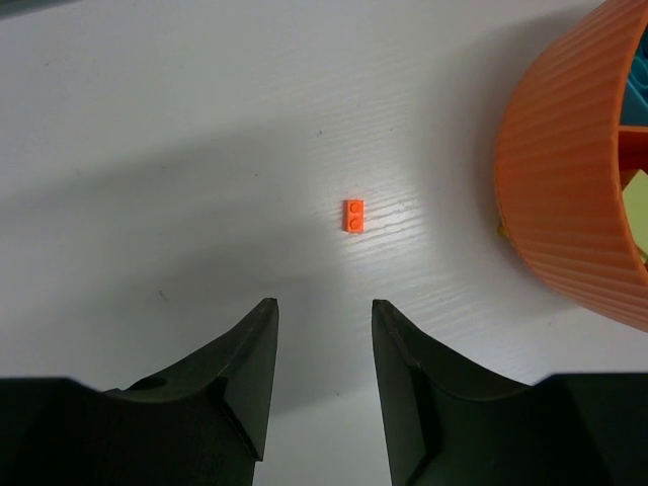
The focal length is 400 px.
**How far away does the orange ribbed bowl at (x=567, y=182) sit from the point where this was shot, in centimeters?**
About 13.4 centimeters from the camera.

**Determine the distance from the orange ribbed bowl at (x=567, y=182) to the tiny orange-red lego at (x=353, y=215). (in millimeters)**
Looks like 95 millimeters.

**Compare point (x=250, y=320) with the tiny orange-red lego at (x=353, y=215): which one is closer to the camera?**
It's point (x=250, y=320).

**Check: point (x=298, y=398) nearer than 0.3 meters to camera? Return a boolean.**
true

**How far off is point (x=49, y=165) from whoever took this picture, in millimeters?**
189 millimeters from the camera.

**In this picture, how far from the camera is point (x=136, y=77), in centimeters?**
It's about 18.9 centimeters away.

